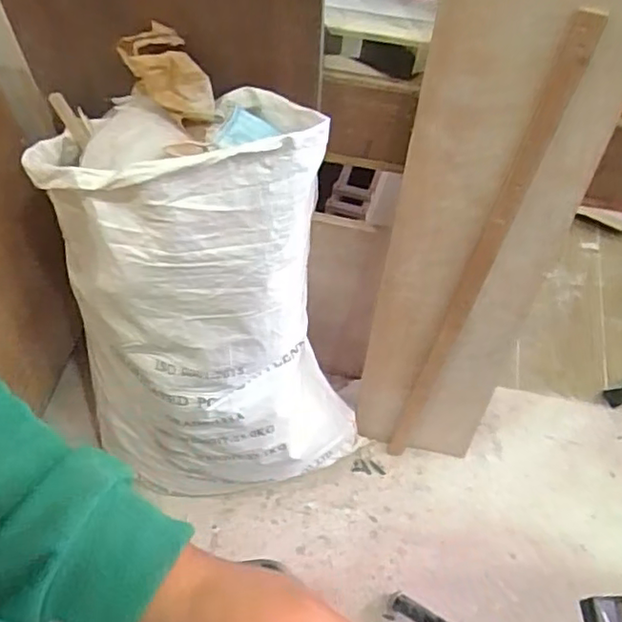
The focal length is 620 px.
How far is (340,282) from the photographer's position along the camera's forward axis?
110.3cm

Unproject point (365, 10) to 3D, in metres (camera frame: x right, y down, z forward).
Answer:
(0.070, -0.386, 0.790)

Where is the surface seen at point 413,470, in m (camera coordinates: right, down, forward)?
(0.211, 0.328, 1.264)

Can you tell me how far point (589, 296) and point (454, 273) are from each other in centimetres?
66.2

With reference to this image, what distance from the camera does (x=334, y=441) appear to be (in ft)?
3.890

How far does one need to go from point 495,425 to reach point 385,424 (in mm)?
258

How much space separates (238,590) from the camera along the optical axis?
29.5 cm

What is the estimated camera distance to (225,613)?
0.290 metres

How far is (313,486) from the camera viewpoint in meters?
1.253

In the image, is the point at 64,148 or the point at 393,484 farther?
the point at 393,484

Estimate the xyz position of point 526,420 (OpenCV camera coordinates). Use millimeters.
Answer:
(455, 231, 1301)

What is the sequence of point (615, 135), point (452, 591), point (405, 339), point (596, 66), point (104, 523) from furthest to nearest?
point (452, 591) → point (405, 339) → point (615, 135) → point (596, 66) → point (104, 523)

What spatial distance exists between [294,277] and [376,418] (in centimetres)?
51.6

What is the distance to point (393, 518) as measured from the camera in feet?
4.049

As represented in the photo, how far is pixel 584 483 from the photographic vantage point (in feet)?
4.148

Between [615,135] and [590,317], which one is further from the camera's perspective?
[590,317]

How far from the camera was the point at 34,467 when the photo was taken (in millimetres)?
299

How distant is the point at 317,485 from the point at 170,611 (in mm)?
985

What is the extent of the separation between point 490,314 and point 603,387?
54.1cm

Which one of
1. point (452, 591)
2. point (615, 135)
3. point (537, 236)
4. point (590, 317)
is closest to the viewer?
point (615, 135)

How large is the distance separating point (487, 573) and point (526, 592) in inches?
3.37

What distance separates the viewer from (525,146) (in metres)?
0.791

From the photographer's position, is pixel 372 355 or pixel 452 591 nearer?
pixel 372 355
